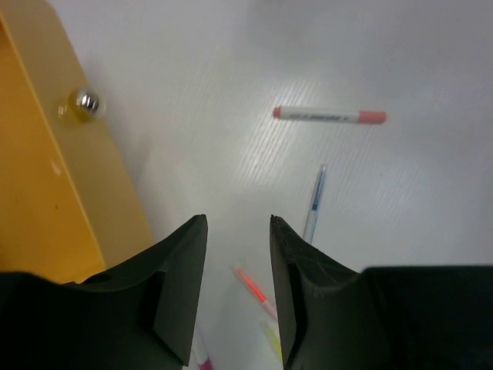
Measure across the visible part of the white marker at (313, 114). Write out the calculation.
Real size ≈ 12.5 cm
Edge pixels: (273, 112), (385, 118)
Apparent size = sqrt((385 - 273)^2 + (118 - 112)^2) = 112 px
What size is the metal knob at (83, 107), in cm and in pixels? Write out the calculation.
Real size ≈ 2.0 cm
Edge pixels: (75, 116), (97, 94)
Apparent size = sqrt((97 - 75)^2 + (116 - 94)^2) = 31 px
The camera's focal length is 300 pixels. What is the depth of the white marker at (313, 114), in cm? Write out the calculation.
Depth = focal length * real size / apparent size = 300 * 12.5 / 112 = 33.5 cm
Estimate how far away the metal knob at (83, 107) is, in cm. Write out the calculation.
Depth = focal length * real size / apparent size = 300 * 2.0 / 31 = 19.4 cm
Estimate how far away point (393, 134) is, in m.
0.336
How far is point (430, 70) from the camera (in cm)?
33.6
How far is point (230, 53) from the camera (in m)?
0.341
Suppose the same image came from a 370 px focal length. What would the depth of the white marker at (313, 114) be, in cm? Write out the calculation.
Depth = focal length * real size / apparent size = 370 * 12.5 / 112 = 41.3 cm
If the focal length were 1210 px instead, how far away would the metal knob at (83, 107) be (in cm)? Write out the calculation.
Depth = focal length * real size / apparent size = 1210 * 2.0 / 31 = 78.1 cm
